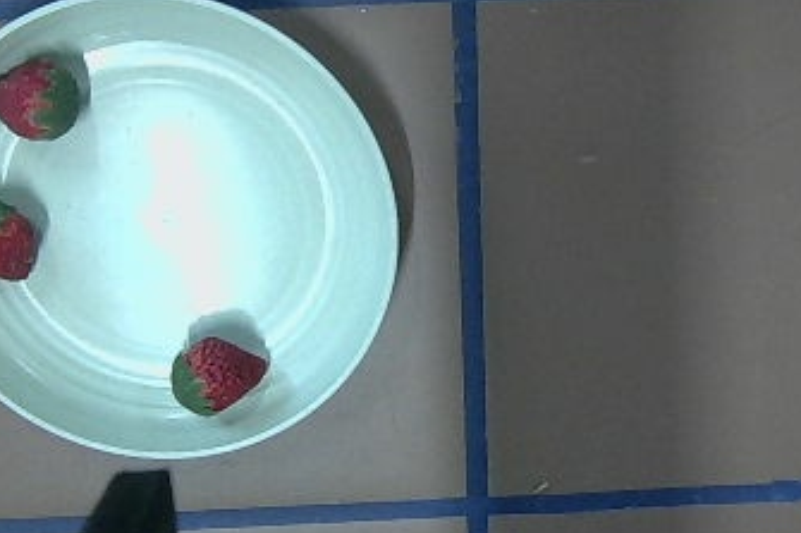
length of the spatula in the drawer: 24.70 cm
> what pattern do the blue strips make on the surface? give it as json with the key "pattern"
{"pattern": "grid"}
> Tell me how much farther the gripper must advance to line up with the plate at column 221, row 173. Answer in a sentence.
The plate at column 221, row 173 lies ahead of the gripper tips, along the gripper axis, by 12.1 inches.
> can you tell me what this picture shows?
a pale round plate with a few strawberries on it sits on a brownish-grey surface marked with blue tape lines.
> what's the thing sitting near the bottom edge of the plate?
it's a red strawberry with a green top.
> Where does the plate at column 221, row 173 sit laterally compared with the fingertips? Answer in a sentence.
The sideways correction needed to align the end effector with the plate at column 221, row 173 is 4.1 inches to the left.
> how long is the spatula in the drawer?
24.70 cm
